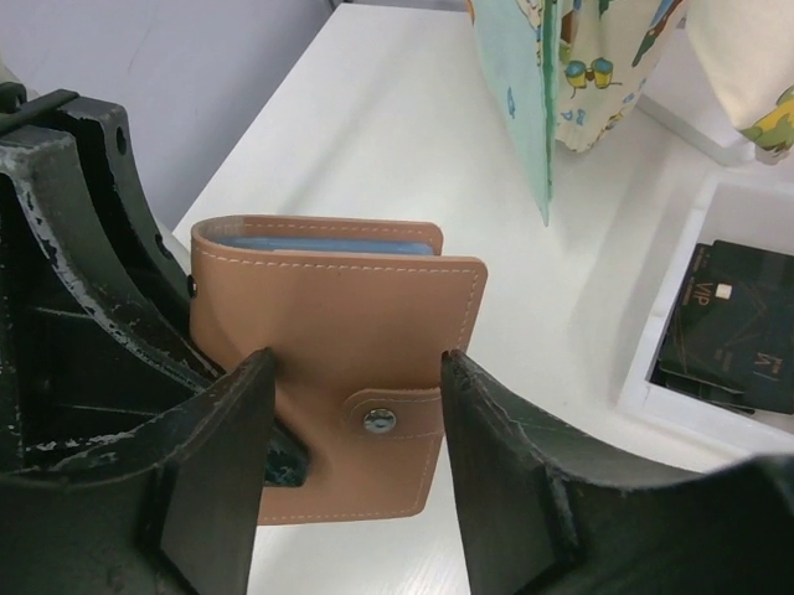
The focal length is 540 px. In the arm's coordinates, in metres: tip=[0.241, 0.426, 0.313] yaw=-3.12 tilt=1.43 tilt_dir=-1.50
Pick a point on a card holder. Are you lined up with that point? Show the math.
Card holder: at (355, 315)
Going straight down, the gripper lands at: (356, 359)
Error right in the image ≈ 0.004 m
Error up in the image ≈ 0.008 m
Image right, in the arm's axes = (cos(yaw), sin(yaw)) = (cos(-3.12), sin(-3.12)) = (-1.000, -0.022)
Image up, in the arm's axes = (-sin(yaw), cos(yaw)) = (0.022, -1.000)
Move = error right · image right + error up · image up = 0.004 · (-1.000, -0.022) + 0.008 · (0.022, -1.000) = (-0.004, -0.008) m
New position = tip + move = (0.241, 0.426) + (-0.004, -0.008) = (0.237, 0.418) m
Distance to move = √((-0.004)² + (-0.008)²) = 0.009 m
Lined up (within 0.02 m)? 0.009 < 0.02, so yes
